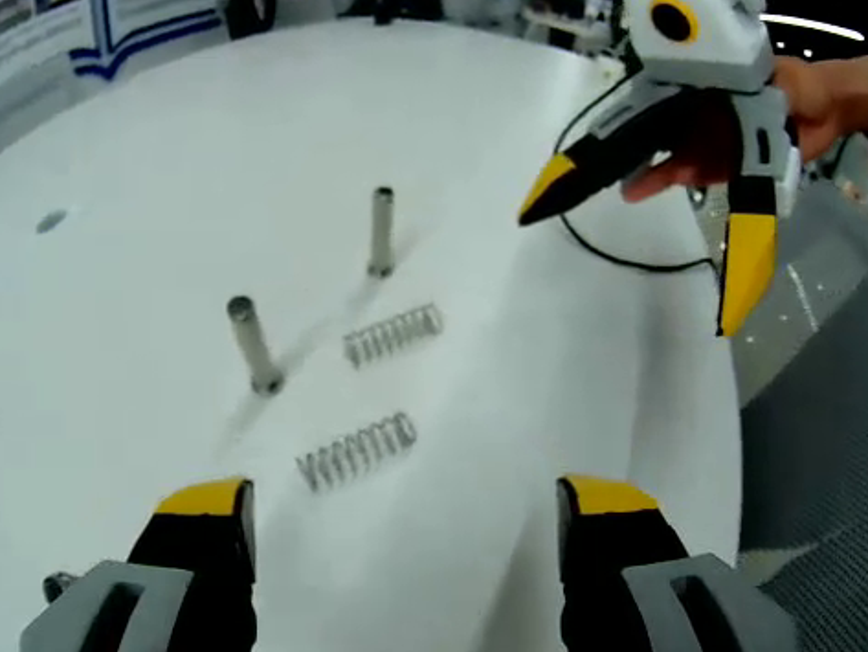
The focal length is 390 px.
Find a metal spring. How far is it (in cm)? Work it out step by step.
Position in the image: (378, 338)
Edge pixels: (346, 353), (440, 317)
Size in the image = √((440 - 346)² + (353 - 317)²) = 101 px
Real size ≈ 5.6 cm
Depth = focal length × real size / size in the image = 390 × 5.6 / 101 = 21.6 cm
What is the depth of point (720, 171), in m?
0.151
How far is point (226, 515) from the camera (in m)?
0.080
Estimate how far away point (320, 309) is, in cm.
22.0
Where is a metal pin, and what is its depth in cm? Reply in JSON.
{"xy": [248, 329], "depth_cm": 14.6}
